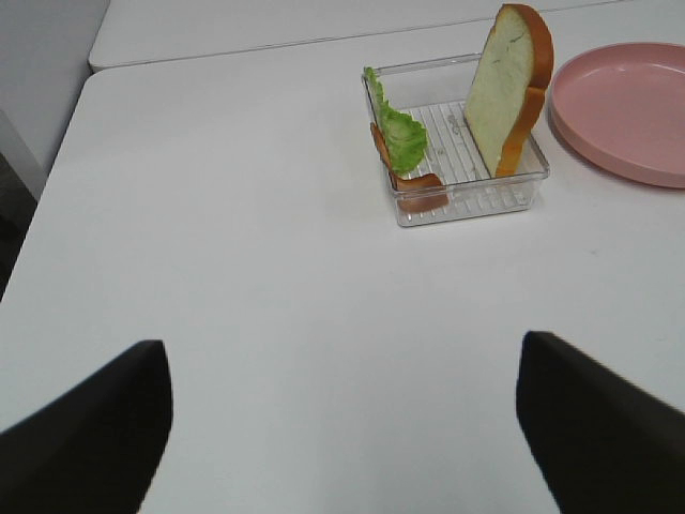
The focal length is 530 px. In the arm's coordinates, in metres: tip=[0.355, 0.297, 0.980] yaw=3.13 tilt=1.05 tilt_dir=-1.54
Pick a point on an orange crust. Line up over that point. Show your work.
Orange crust: at (543, 50)
Spot straight below the gripper: below the picture
Offset right in the picture ≈ 0.151 m
Offset up in the picture ≈ 0.318 m
Picture right, in the arm's axes = (cos(yaw), sin(yaw)) = (cos(3.13), sin(3.13)) = (-1.000, 0.012)
Picture up, in the arm's axes = (-sin(yaw), cos(yaw)) = (-0.012, -1.000)
Move = offset right × picture right + offset up × picture up = 0.151 × (-1.000, 0.012) + 0.318 × (-0.012, -1.000) = (-0.155, -0.316) m
New position = tip + move = (0.355, 0.297) + (-0.155, -0.316) = (0.200, -0.019) m
Distance to move = √((-0.155)² + (-0.316)²) = 0.352 m
Lined up to begin with (within 0.02 m)? 0.352 ≥ 0.02, so no
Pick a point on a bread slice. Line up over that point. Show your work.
Bread slice: at (505, 101)
Spot straight below the gripper: below the picture
Offset right in the picture ≈ 0.135 m
Offset up in the picture ≈ 0.330 m
Picture right, in the arm's axes = (cos(yaw), sin(yaw)) = (cos(3.13), sin(3.13)) = (-1.000, 0.012)
Picture up, in the arm's axes = (-sin(yaw), cos(yaw)) = (-0.012, -1.000)
Move = offset right × picture right + offset up × picture up = 0.135 × (-1.000, 0.012) + 0.330 × (-0.012, -1.000) = (-0.139, -0.328) m
New position = tip + move = (0.355, 0.297) + (-0.139, -0.328) = (0.216, -0.031) m
Distance to move = √((-0.139)² + (-0.328)²) = 0.356 m
Lined up to begin with (within 0.02 m)? 0.356 ≥ 0.02, so no
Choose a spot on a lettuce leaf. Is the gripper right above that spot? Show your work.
Lettuce leaf: at (402, 133)
Spot straight below the gripper: below the picture
Offset right in the picture ≈ 0.048 m
Offset up in the picture ≈ 0.332 m
Picture right, in the arm's axes = (cos(yaw), sin(yaw)) = (cos(3.13), sin(3.13)) = (-1.000, 0.012)
Picture up, in the arm's axes = (-sin(yaw), cos(yaw)) = (-0.012, -1.000)
Move = offset right × picture right + offset up × picture up = 0.048 × (-1.000, 0.012) + 0.332 × (-0.012, -1.000) = (-0.052, -0.331) m
New position = tip + move = (0.355, 0.297) + (-0.052, -0.331) = (0.303, -0.034) m
Distance to move = √((-0.052)² + (-0.331)²) = 0.335 m
Lined up (within 0.02 m)? 0.335 ≥ 0.02, so no
